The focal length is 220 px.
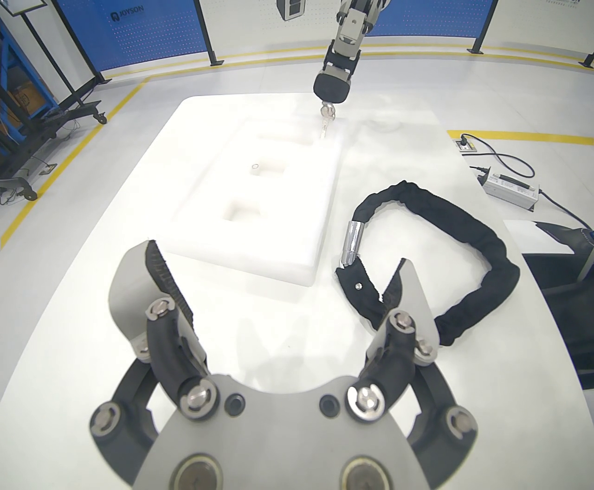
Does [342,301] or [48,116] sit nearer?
[342,301]

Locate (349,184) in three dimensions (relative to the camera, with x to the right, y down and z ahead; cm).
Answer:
(10.4, -10.2, 35.1)

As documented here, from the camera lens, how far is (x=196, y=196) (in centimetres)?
29.8

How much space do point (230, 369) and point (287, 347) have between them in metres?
0.058

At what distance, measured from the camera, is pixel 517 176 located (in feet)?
3.841

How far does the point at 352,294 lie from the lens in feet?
0.766

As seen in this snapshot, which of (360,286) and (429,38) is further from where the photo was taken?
(429,38)

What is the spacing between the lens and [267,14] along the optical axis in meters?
2.119

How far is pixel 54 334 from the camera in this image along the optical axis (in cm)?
23.6

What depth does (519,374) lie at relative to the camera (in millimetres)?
191

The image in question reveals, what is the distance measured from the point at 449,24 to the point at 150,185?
3425mm

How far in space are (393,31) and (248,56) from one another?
1606 mm

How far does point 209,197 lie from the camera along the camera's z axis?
297 millimetres

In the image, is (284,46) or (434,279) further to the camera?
(284,46)

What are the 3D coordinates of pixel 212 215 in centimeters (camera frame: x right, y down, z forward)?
(-8.9, -4.2, 27.5)

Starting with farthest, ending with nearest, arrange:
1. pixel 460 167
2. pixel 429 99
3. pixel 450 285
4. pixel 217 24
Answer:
pixel 217 24, pixel 429 99, pixel 460 167, pixel 450 285

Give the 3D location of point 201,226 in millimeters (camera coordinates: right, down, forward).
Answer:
(-98, -28, 263)

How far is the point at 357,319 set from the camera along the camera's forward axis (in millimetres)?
231

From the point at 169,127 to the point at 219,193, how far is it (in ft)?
1.026

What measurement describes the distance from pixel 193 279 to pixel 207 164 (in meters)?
0.184

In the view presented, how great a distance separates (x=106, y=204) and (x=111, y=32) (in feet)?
8.381

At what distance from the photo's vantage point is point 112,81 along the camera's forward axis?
2.619m

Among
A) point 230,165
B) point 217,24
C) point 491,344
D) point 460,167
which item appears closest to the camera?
point 491,344
